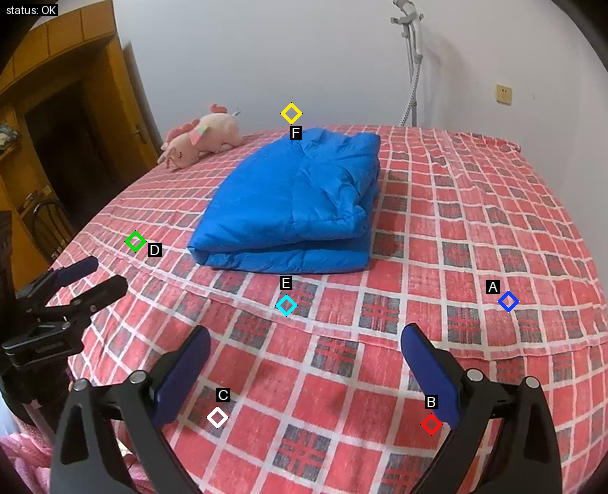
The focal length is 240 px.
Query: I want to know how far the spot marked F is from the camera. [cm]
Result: 115.0 centimetres
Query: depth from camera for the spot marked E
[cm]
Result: 25.9 centimetres
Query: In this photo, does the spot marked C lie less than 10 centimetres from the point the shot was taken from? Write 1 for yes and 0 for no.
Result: 0
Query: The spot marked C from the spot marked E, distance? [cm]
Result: 14.4 centimetres
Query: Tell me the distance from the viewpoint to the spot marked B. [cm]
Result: 13.8 centimetres
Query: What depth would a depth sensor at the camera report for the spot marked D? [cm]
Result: 42.8 centimetres
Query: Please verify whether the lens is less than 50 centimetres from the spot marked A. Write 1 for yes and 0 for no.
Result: 1
